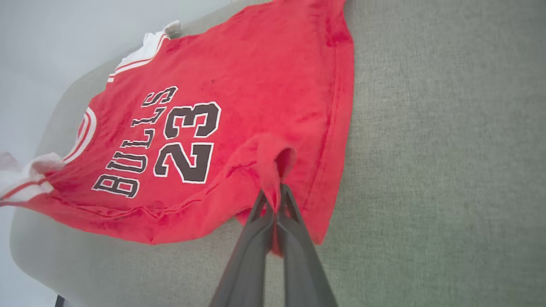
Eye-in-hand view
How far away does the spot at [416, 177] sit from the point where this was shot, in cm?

Around 14.2 centimetres.

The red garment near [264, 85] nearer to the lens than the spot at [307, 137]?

No.

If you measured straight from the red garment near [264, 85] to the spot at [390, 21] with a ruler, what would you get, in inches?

Around 5.2 inches.

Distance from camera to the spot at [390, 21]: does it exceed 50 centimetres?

No.

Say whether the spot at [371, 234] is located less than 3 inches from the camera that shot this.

No.

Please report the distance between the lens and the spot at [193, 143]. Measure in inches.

Around 8.9 inches.

